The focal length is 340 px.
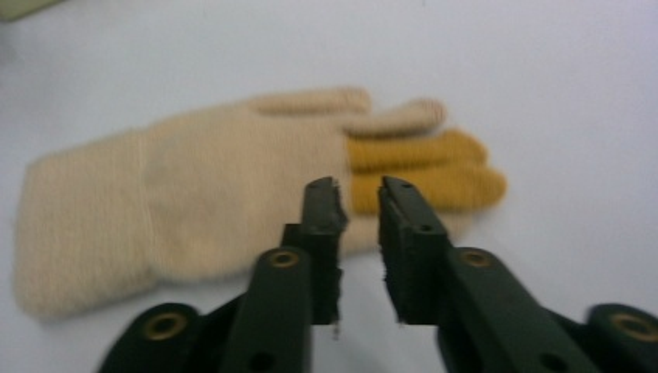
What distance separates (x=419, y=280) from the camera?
76mm

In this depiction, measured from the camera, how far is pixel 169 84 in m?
0.197

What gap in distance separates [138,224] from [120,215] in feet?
0.043

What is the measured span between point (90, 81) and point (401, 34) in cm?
19.1

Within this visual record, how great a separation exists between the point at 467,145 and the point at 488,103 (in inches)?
1.49

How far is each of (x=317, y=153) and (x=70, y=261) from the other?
4.60 inches

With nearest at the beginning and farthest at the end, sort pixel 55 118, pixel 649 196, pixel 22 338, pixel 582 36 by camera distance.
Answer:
pixel 22 338 → pixel 649 196 → pixel 55 118 → pixel 582 36

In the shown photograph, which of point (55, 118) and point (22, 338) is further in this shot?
point (55, 118)

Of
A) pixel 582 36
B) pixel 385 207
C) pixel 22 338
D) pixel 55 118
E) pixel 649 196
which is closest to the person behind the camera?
pixel 385 207

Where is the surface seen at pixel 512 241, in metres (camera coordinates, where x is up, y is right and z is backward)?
(-0.024, 0.080, -0.145)

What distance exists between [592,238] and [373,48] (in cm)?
15.2

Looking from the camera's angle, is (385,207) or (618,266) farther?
(618,266)

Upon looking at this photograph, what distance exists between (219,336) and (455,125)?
15.6 centimetres

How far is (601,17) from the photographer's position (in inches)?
8.64

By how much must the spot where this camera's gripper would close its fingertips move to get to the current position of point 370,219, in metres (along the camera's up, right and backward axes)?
(-0.008, 0.009, -0.029)

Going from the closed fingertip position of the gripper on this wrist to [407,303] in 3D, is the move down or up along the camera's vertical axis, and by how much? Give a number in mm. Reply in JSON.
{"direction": "down", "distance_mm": 20}

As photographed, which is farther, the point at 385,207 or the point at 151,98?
the point at 151,98

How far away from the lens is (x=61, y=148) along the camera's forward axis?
0.176 meters

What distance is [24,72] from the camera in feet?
0.667

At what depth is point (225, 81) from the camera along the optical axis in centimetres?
19.7

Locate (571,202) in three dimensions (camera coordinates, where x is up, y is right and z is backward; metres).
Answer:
(-0.008, 0.111, -0.153)

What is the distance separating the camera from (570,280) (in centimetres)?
13.7

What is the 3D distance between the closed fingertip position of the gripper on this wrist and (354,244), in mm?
31

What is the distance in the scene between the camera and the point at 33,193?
16.1cm

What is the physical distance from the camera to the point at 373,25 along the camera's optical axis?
21.9 centimetres

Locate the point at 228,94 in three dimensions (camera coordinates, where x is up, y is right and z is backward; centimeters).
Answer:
(5.3, -5.7, -19.2)

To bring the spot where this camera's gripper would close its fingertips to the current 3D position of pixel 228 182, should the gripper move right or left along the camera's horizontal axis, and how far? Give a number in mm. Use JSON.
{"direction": "left", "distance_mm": 54}
